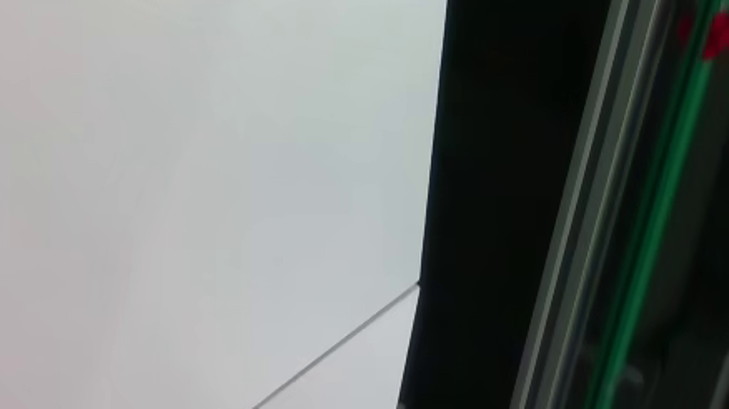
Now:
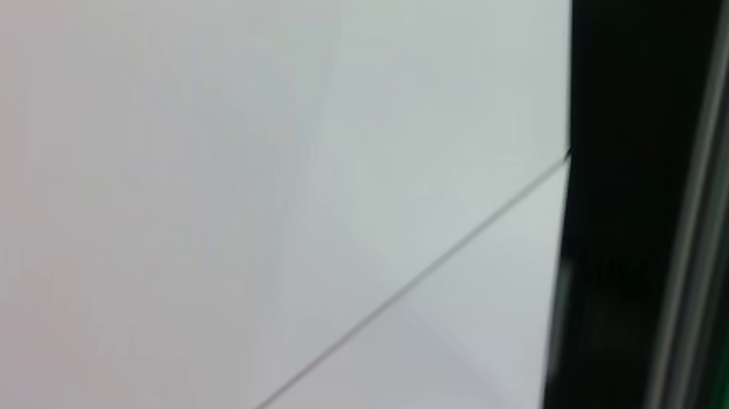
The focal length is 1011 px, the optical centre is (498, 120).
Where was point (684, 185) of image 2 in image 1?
[528, 319]
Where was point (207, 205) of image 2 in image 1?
[4, 312]
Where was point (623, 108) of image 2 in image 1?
[471, 237]
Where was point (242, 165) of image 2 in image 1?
[53, 267]
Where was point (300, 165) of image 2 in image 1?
[123, 271]
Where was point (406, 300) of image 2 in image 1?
out of view
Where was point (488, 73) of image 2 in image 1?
[345, 184]
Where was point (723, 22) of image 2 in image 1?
[575, 156]
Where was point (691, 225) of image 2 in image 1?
[533, 361]
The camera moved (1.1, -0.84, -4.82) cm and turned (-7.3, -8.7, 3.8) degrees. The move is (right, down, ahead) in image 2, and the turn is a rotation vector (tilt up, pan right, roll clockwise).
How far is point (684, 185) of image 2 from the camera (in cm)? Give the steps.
Same point in image 1: (528, 319)
Lens distortion: small
With the camera's turn undone = (528, 319) rotated by (7.3, 8.7, -3.8) degrees = (691, 182)
Shift in x = 691 - 684 = 7 px, too small to triangulate
Depth by eye ≈ 249.6 cm
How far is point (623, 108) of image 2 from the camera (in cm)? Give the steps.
Same point in image 1: (471, 237)
Lens distortion: small
With the camera's turn undone = (471, 237) rotated by (7.3, 8.7, -3.8) degrees = (629, 104)
Shift in x = 629 - 623 = 6 px, too small to triangulate
Depth by eye ≈ 250.2 cm
